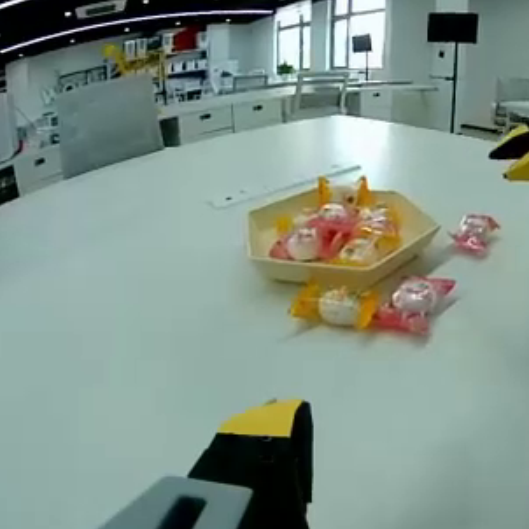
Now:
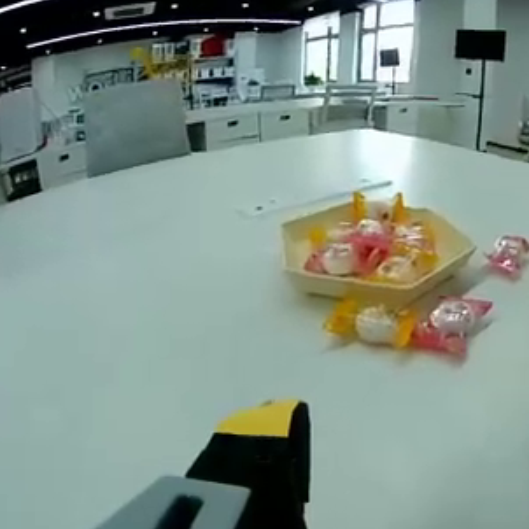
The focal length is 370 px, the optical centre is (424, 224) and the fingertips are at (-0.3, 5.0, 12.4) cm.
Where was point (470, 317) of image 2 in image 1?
[431, 296]
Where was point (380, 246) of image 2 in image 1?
[344, 229]
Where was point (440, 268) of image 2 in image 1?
[402, 249]
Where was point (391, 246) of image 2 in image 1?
[354, 228]
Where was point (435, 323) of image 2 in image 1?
[396, 303]
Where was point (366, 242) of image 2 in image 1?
[330, 226]
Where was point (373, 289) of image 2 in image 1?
[336, 272]
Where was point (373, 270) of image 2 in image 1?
[336, 254]
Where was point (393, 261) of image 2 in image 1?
[355, 244]
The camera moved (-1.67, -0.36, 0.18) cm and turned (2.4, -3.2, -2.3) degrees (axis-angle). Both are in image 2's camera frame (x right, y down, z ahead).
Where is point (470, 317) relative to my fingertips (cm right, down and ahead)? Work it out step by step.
Match in image 1: (431, 296)
Lens distortion: small
Corrected for the turn = (431, 296) rotated by (-2.4, 3.2, 2.3) degrees = (449, 313)
Disparity in x = 449 - 470 = -21 px
Pixels from centre = 449 - 424 = 25 px
Depth = (focal length * move right - pixels from centre * move ahead) / disparity = (370 * (-1.67) - 25 * 0.18) / (-21) = (-617.9 - 4.5) / (-21) = -622.4 / (-21) = 29.6 cm
Right of the camera ≈ 3.8 cm
Down from the camera ≈ 7.7 cm
Offset = (right, down, depth) - fingertips = (3.8, 7.7, 29.6) - (-0.3, 5.0, 12.4) = (4.1, 2.7, 17.2) cm
Would the fingertips close on that exact spot? no
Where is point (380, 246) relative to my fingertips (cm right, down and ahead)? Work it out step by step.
Match in image 1: (344, 229)
Lens distortion: too large to triangulate
Estimated depth ≈ 36.7 cm
Right of the camera = (x - centre x) * depth / focal length = (380 - 424) * 36.7 / 370 = -4.4 cm
Down from the camera = (y - centre y) * depth / focal length = (246 - 224) * 36.7 / 370 = 2.2 cm
Offset = (right, down, depth) - fingertips = (-4.4, 2.2, 36.7) - (-0.3, 5.0, 12.4) = (-4.1, -2.8, 24.3) cm
Would the fingertips close on that exact spot? no
